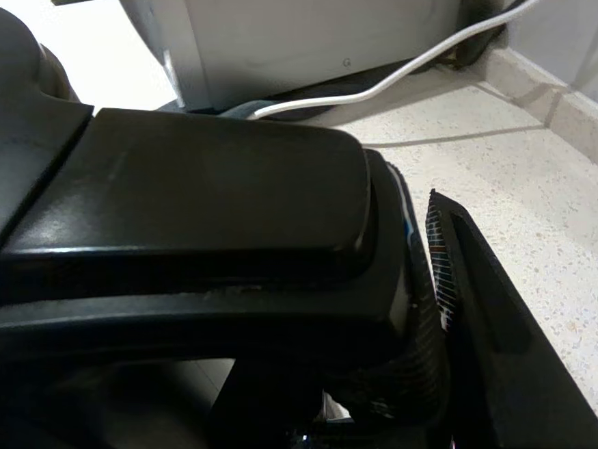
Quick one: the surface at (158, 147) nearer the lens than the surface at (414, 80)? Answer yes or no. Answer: yes
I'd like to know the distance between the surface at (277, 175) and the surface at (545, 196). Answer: approx. 40.1cm
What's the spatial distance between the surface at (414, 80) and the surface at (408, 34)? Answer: approx. 5.3cm
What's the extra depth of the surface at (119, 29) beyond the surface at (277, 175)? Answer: approx. 58.3cm
